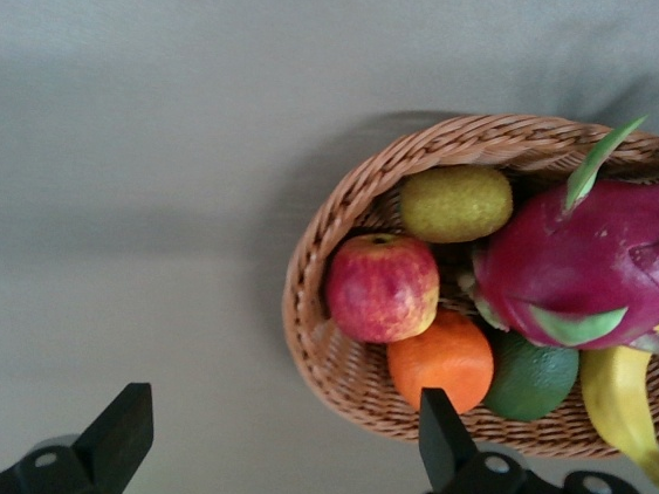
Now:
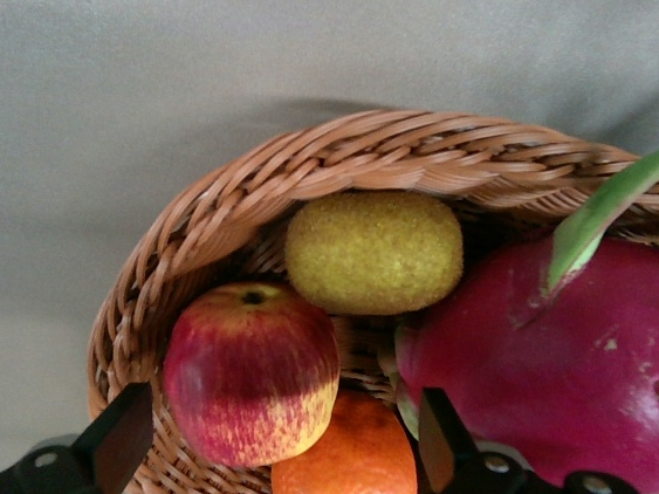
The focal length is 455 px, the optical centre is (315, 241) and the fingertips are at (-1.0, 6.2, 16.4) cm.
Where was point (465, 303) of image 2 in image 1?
[516, 227]
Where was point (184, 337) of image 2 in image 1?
[345, 265]
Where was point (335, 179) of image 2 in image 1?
[434, 159]
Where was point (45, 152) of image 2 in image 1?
[233, 163]
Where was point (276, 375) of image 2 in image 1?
[407, 280]
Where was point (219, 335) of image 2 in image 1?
[369, 259]
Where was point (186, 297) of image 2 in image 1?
[336, 245]
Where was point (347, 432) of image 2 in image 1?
[442, 327]
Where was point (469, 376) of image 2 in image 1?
[522, 267]
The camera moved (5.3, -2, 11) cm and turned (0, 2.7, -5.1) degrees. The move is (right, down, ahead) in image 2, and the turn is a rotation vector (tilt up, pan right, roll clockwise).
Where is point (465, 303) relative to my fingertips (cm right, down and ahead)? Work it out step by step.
In image 1: (516, 227)
Lens distortion: small
With the camera's turn undone = (516, 227) rotated by (0, -2.7, 5.1) degrees = (491, 244)
Shift in y = 244 - 303 = -59 px
Pixels from centre = 244 - 241 = 3 px
Depth = (focal length × move down - pixels from centre × move ahead) / shift = (455 × (-2) - 3 × 11) / (-59) = (-910 - 33) / (-59) = -943 / (-59) = 16.0 cm
Right of the camera = (x - centre x) × depth / focal length = (465 - 315) × 16.0 / 455 = 5.3 cm
Down from the camera = (y - centre y) × depth / focal length = (303 - 241) × 16.0 / 455 = 2.2 cm
From the fingertips = (right, down, depth) - fingertips = (5.3, 2.2, 16.0) - (-1.0, 6.2, 16.4) = (6.3, -4.0, -0.4) cm
Between the fingers? no
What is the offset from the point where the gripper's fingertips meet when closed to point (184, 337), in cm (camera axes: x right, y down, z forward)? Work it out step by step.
In image 1: (345, 265)
Lens distortion: small
With the camera's turn undone = (345, 265) rotated by (0, -2.7, 5.1) degrees = (321, 267)
Shift in x = 321 - 184 = 137 px
Pixels from centre = 321 - 315 = 6 px
Depth = (focal length × move right - pixels from centre × move ahead) / shift = (455 × 5.3 - 6 × 11) / 137 = (2411.5 - 66) / 137 = 2345.5 / 137 = 17.1 cm
Right of the camera = (x - centre x) × depth / focal length = (184 - 315) × 17.1 / 455 = -4.9 cm
Down from the camera = (y - centre y) × depth / focal length = (337 - 241) × 17.1 / 455 = 3.6 cm
From the fingertips = (right, down, depth) - fingertips = (-4.9, 3.6, 17.1) - (-1.0, 6.2, 16.4) = (-3.9, -2.6, 0.7) cm
Between the fingers? no
